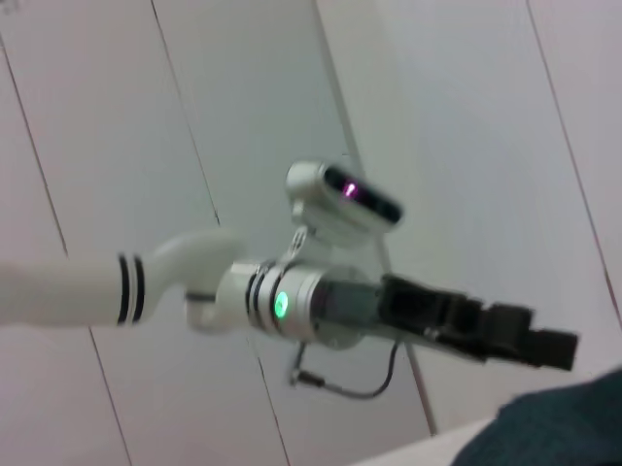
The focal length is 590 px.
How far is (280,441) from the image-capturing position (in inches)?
56.15

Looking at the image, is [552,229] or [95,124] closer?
[552,229]

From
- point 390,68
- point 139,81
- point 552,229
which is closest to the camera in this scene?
point 552,229

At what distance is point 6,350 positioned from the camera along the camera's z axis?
141.6cm

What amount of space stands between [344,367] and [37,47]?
108.7cm

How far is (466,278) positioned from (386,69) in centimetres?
41.1

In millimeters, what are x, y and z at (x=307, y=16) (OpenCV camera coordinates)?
(-25, -544, 1471)

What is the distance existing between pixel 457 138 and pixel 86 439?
43.83 inches

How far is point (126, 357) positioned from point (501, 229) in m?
0.971

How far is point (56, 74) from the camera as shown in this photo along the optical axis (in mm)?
1461

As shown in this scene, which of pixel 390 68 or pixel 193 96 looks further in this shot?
pixel 193 96

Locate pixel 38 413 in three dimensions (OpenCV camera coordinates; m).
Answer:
(-0.662, 0.424, 1.409)

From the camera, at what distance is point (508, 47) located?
713 mm

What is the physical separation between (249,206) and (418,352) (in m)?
0.540

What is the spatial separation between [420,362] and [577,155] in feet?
2.750

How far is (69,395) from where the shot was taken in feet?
4.638

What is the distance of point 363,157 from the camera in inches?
53.07

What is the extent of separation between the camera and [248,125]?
1467 millimetres

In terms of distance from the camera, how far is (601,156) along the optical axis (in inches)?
24.04

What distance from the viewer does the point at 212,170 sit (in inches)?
57.55

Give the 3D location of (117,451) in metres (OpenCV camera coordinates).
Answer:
(-0.476, 0.516, 1.410)

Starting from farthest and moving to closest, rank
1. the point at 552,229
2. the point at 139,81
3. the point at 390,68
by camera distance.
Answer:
1. the point at 139,81
2. the point at 390,68
3. the point at 552,229
